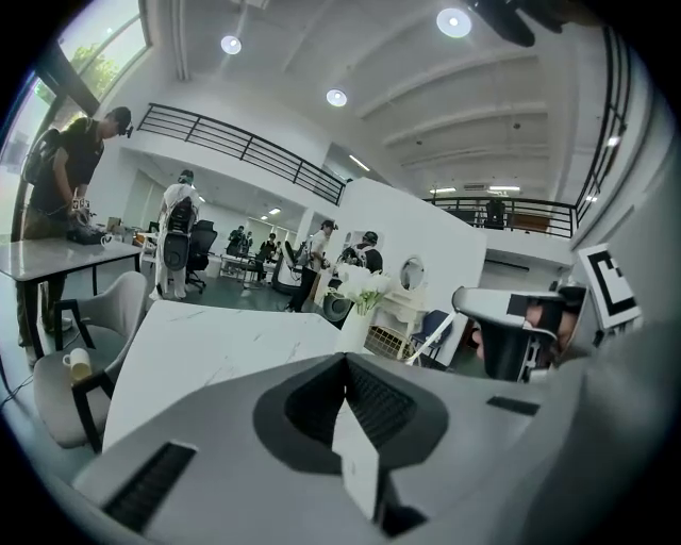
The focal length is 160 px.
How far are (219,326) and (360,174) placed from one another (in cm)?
738.0

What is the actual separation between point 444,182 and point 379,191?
4653 mm

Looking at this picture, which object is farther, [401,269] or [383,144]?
[383,144]

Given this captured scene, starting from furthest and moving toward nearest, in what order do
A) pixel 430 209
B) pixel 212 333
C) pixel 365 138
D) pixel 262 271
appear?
pixel 365 138 → pixel 262 271 → pixel 430 209 → pixel 212 333

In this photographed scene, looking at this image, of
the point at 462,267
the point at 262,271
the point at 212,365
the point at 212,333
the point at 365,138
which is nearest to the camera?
the point at 212,365

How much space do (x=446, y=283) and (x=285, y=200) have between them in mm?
4040

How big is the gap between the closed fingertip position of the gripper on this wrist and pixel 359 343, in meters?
0.326

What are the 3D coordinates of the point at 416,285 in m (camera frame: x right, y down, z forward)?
(1.233, 0.184, 2.447)

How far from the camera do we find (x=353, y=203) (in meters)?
3.956

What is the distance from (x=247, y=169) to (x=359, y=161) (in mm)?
3677

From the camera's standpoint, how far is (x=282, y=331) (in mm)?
550

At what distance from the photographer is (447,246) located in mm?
2159

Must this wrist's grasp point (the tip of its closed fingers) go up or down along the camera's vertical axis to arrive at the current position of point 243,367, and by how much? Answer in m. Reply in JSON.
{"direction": "down", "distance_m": 0.166}

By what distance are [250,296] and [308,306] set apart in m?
1.124

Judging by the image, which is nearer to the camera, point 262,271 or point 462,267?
point 462,267

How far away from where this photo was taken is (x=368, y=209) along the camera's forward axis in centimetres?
354.0

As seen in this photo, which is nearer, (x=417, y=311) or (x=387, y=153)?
(x=417, y=311)

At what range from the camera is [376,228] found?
3278 mm

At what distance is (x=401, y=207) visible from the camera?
113.04 inches

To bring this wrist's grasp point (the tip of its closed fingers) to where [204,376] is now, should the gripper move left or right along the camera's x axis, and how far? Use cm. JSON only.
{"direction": "left", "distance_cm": 28.5}

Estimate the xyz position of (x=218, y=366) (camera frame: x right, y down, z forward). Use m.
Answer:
(-0.272, 0.207, 0.281)

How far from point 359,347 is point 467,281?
2.257m

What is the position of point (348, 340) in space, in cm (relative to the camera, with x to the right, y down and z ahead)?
(2.2, 17.4, 40.7)

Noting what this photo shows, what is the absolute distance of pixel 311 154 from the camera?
395.5 centimetres

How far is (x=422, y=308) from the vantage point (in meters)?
2.259

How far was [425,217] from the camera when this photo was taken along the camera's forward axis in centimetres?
248.4

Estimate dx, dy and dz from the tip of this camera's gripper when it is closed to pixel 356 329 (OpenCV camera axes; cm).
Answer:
(3.6, 9.0, 29.5)
